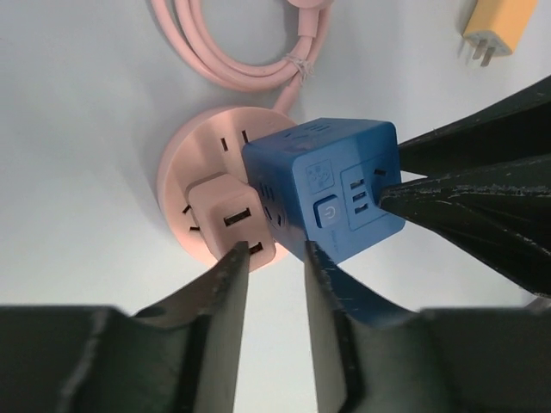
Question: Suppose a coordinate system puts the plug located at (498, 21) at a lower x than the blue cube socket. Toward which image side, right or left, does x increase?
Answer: Left

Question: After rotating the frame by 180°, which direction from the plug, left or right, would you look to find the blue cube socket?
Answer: Right

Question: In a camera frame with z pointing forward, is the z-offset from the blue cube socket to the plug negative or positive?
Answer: Positive

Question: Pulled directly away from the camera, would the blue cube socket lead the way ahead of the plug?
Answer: No

